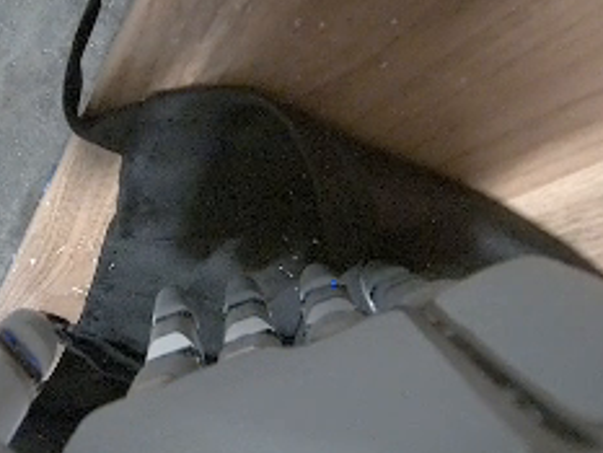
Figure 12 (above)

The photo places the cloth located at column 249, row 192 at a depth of 15 cm.
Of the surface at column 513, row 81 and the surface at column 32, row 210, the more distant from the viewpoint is the surface at column 32, row 210.
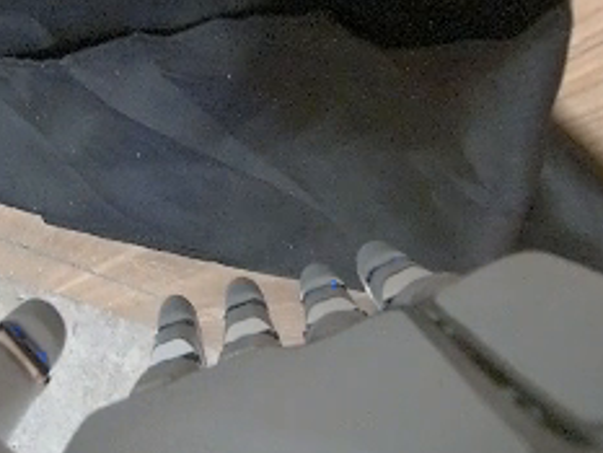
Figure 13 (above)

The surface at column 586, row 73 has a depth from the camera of 24 cm.
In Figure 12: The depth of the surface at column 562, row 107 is 14 cm.
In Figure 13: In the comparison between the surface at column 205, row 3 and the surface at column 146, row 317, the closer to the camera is the surface at column 205, row 3.
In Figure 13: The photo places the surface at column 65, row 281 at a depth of 72 cm.
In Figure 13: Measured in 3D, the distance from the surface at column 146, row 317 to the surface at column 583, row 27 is 74 cm.
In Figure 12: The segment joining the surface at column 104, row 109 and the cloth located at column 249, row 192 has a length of 5 cm.
